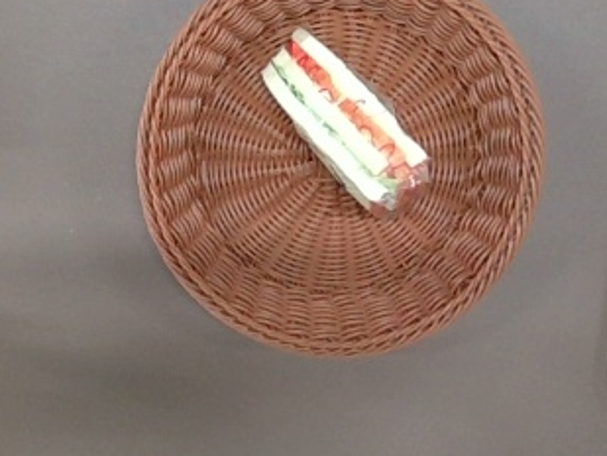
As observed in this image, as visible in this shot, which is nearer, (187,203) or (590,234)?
(187,203)

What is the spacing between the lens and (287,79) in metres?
0.546

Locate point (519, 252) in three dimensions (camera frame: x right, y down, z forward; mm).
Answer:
(175, 20, 626)

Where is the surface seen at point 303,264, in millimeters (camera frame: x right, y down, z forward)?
(0, 30, 612)

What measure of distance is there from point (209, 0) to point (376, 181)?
0.576 feet

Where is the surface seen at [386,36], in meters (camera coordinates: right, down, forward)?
(0.061, -0.142, 0.578)

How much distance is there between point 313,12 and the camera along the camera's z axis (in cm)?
57.4

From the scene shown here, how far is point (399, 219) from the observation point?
1.983ft

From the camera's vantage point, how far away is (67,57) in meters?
0.591

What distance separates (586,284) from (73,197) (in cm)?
42.4

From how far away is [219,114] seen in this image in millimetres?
589

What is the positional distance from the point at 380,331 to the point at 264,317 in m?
0.090

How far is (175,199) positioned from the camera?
575mm

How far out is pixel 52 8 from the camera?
0.584 metres

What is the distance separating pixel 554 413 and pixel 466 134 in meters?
0.255

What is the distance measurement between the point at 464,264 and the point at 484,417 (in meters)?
0.152

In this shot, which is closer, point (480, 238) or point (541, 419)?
point (480, 238)

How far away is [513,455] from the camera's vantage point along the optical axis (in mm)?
659

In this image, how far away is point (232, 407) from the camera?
2.122 feet

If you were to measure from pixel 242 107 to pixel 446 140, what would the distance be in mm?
159

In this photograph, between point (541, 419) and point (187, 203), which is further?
point (541, 419)
